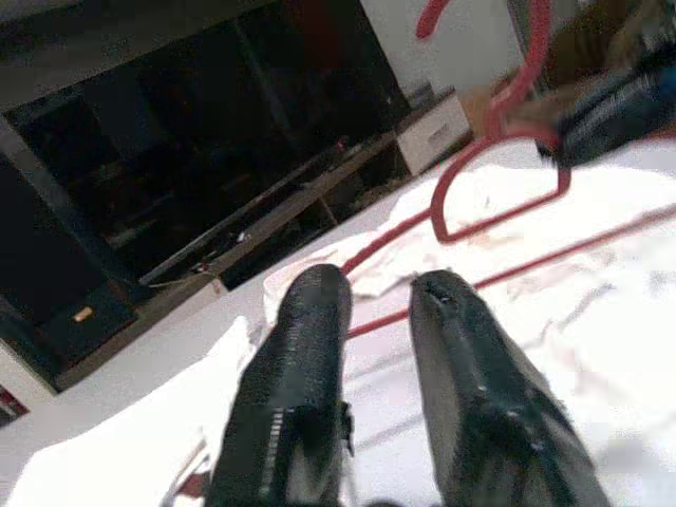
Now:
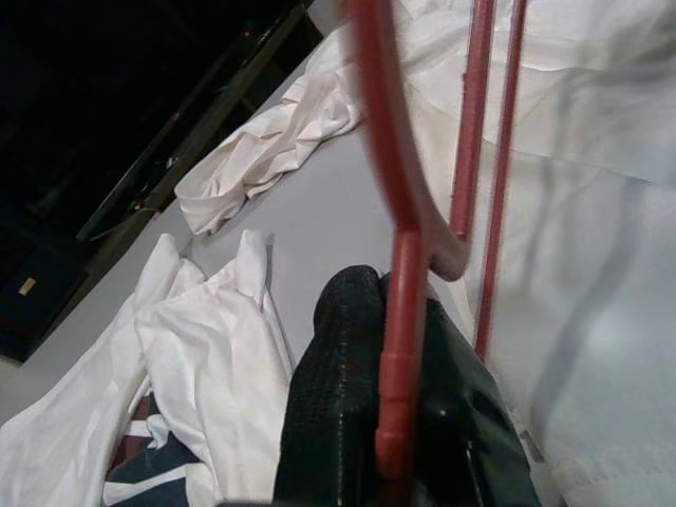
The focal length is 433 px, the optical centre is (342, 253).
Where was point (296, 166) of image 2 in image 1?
[376, 294]
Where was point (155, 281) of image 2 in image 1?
[226, 359]
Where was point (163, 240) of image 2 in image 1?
[239, 322]
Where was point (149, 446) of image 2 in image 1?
out of view
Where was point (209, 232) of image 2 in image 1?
hidden
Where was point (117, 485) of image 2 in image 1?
out of view
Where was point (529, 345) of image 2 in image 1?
out of view
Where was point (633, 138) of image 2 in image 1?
out of view
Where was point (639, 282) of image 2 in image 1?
out of view
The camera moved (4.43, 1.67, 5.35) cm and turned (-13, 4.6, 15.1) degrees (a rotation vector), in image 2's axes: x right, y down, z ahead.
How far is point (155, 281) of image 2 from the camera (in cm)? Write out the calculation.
Same point in image 1: (226, 359)
Lens distortion: small
Without the rotation = (226, 359) rotated by (13, -4.6, -15.1) degrees = (212, 291)
Shift in x = 212 - 155 = 57 px
Pixels from centre = 212 - 342 = -130 px
Depth = (focal length * move right - pixels from centre * move ahead) / shift = (433 * 4.43 - (-130) * 5.35) / 57 = (1918.19 - (-695.5)) / 57 = 2613.69 / 57 = 45.9 cm
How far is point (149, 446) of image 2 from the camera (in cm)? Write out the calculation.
Same point in image 1: out of view, so can't triangulate
Depth by eye ~ 28.3 cm
